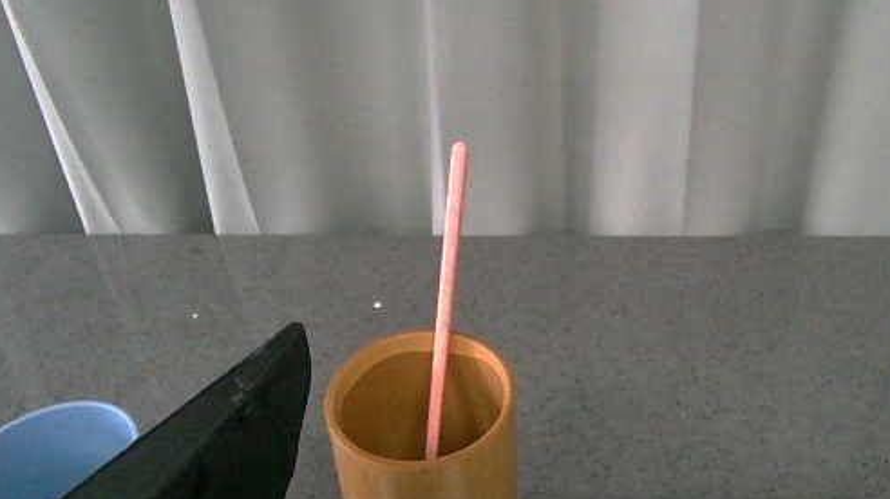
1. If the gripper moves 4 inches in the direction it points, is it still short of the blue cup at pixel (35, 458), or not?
yep
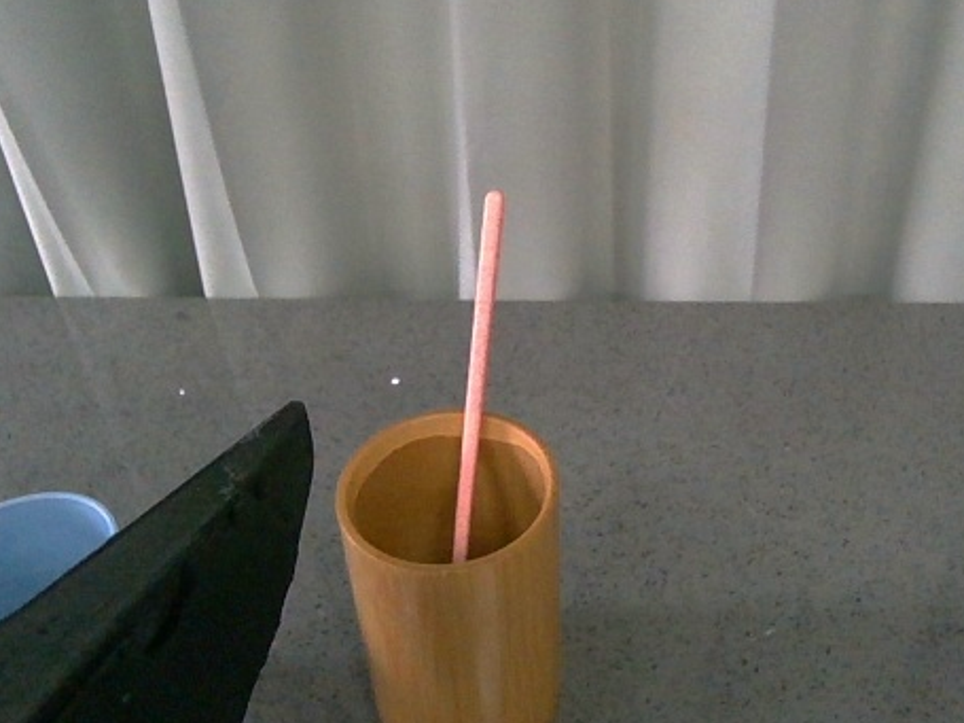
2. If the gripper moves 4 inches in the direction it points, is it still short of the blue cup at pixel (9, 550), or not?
yep
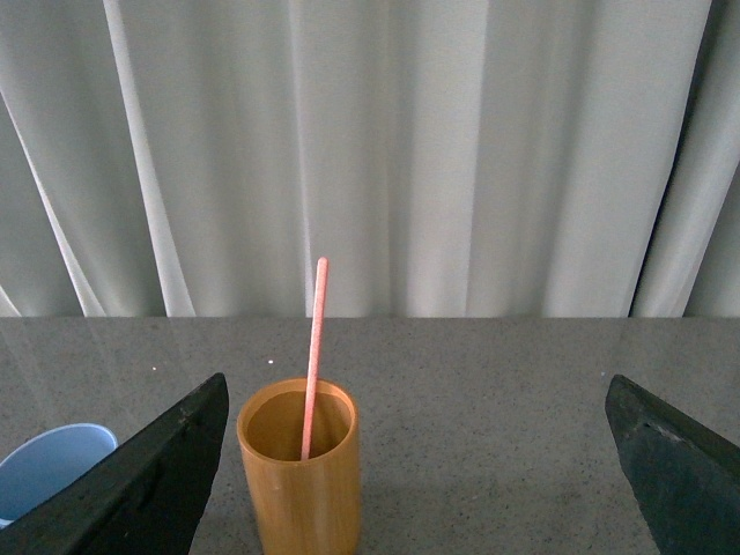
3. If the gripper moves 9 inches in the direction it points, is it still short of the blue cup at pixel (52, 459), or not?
nope
